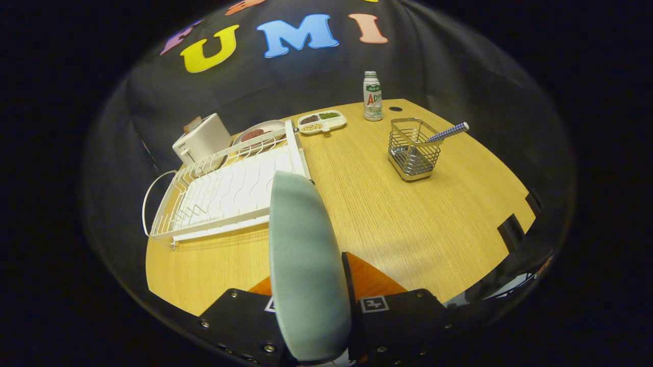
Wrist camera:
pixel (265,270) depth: 0.204 metres.
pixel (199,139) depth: 0.335 metres.
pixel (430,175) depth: 0.282 metres.
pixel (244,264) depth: 0.213 metres.
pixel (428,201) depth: 0.241 metres.
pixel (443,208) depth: 0.224 metres.
